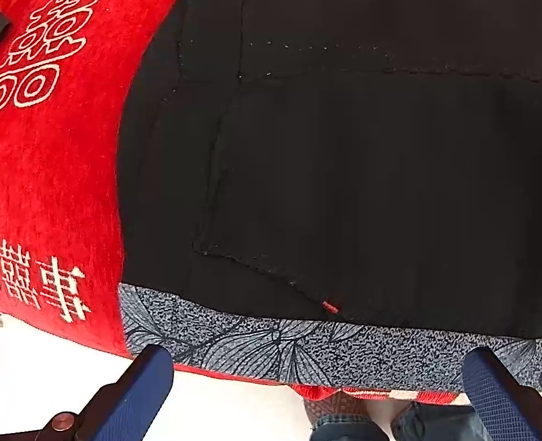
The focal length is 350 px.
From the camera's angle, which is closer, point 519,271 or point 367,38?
point 519,271

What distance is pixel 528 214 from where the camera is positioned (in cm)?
13.7

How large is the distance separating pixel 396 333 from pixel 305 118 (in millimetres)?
123

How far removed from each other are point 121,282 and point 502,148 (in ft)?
0.741

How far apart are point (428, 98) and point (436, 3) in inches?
3.81

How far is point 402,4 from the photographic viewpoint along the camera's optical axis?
191mm

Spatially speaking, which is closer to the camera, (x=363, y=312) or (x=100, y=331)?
(x=363, y=312)

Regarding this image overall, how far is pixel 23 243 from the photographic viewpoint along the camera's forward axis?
0.825ft

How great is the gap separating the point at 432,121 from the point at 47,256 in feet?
0.951

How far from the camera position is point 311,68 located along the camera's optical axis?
18.5 cm

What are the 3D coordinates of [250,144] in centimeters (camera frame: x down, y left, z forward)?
(-4.1, 1.2, 18.5)

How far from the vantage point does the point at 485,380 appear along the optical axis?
81mm

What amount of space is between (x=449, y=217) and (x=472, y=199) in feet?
0.049

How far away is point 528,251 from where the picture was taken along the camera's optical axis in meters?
0.139

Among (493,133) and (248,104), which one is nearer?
(493,133)

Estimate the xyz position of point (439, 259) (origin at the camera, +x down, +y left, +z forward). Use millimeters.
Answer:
(19, -83, 157)

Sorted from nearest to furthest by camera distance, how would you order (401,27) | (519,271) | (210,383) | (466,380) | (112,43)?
(466,380) < (519,271) < (401,27) < (112,43) < (210,383)

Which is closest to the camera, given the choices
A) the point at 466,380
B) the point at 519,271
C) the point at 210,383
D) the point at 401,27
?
the point at 466,380

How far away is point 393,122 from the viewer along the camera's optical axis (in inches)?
6.38

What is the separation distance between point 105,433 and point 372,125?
0.549ft

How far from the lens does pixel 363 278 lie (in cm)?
17.2

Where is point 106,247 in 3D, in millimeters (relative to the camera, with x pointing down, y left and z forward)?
(17, 117, 228)

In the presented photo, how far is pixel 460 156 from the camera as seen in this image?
150 millimetres
